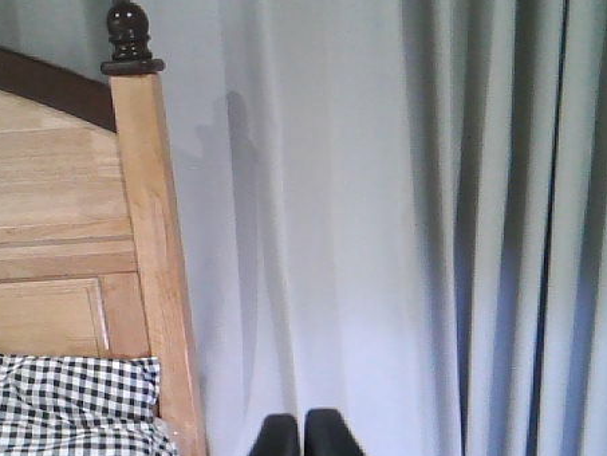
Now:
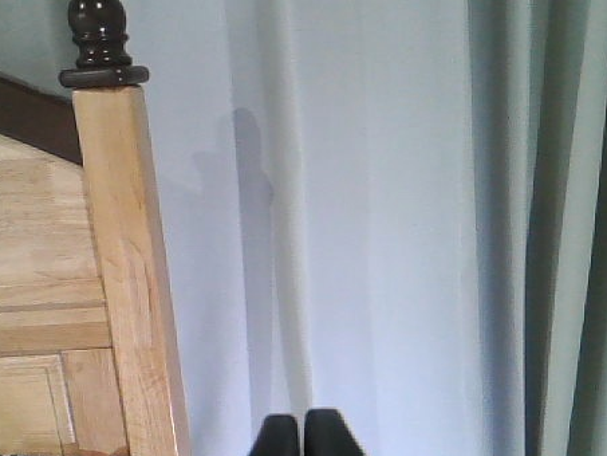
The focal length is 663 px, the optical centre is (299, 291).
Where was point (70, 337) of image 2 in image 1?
[105, 263]
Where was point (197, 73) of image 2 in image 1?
[199, 63]
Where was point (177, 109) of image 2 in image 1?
[184, 91]
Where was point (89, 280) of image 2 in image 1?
[120, 219]
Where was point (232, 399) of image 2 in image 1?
[227, 319]
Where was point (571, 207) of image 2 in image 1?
[488, 168]
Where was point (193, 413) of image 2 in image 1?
[197, 330]
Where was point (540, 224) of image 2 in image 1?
[466, 182]
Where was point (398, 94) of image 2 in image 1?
[352, 80]
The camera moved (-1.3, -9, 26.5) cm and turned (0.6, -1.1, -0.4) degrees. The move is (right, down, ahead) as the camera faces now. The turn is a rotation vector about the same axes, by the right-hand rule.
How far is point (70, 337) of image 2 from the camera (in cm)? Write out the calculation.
Match in image 1: (105, 263)
Lens distortion: small
Corrected for the turn = (105, 263) rotated by (-0.6, 1.1, 0.4) degrees = (119, 269)
Parallax in y = 269 - 337 = -68 px
Pixels from centre = 269 - 291 = -22 px
Depth = (focal length · move down - pixels from centre · move ahead) / parallax = (663 · (-9) - (-22) · 26.5) / (-68) = (-5967 - (-583)) / (-68) = -5384 / (-68) = 79.2 cm
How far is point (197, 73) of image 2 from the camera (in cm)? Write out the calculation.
Match in image 1: (199, 63)
Lens distortion: small
Corrected for the turn = (199, 63) rotated by (-0.6, 1.1, 0.4) degrees = (214, 71)
Parallax in x = 214 - 197 = 17 px
Pixels from centre = 214 - 299 = -85 px
Depth = (focal length · move right - pixels from centre · move ahead) / parallax = (663 · (-1.3) - (-85) · 26.5) / 17 = (-861.9 - (-2252.5)) / 17 = 1390.6 / 17 = 81.8 cm
